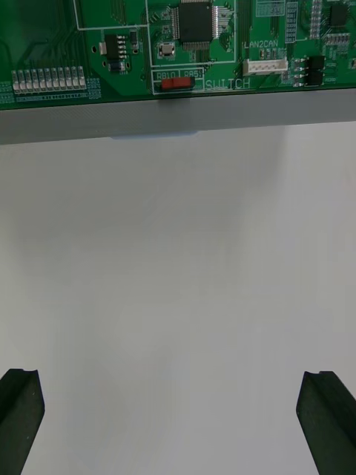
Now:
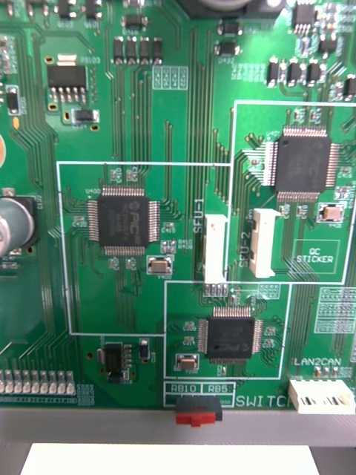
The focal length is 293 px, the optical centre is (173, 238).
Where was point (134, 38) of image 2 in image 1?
out of view
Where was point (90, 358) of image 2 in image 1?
[94, 51]
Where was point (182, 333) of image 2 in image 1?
[161, 22]
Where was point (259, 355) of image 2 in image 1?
[218, 40]
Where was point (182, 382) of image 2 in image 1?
[165, 70]
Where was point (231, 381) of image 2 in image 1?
[200, 67]
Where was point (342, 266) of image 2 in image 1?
out of view
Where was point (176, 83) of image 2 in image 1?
out of view
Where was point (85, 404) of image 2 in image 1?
[94, 98]
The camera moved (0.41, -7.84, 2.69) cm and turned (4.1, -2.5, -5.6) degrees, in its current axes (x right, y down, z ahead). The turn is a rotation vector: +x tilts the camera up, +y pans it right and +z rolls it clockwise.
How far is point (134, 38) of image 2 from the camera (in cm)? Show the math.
In image 1: out of view, so can't triangulate
Estimated depth ≈ 4.9 cm
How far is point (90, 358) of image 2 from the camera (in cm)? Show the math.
In image 1: (94, 51)
Lens distortion: small
Corrected for the turn = (94, 51) rotated by (-4.1, 2.5, 5.6) degrees = (127, 75)
Parallax in y = 75 - 358 = -283 px
Pixels from centre = 75 - 238 = -163 px
Depth = (focal length * move down - pixels from centre * move ahead) / parallax = (293 * (-7.84) - (-163) * 2.69) / (-283) = (-2297.12 - (-438.47)) / (-283) = -1858.65 / (-283) = 6.6 cm
